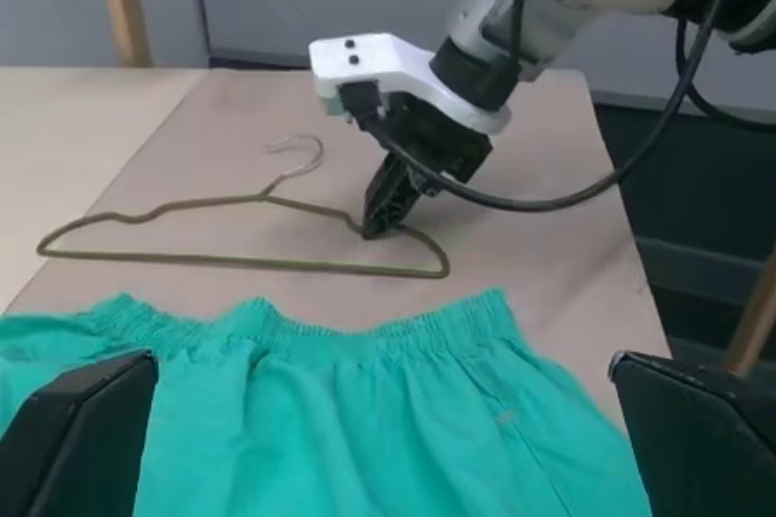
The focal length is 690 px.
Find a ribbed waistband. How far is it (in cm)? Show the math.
Location: (475, 322)
Opposite edges: (100, 330), (514, 325)
Apparent size = √((514 - 100)² + (330 - 325)²) = 414 px
True size ≈ 21.5 cm
Distance = focal length · true size / apparent size = 690 · 21.5 / 414 = 35.8 cm
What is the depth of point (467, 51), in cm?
36.9
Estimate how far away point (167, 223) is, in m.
0.481
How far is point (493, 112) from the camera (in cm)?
38.9
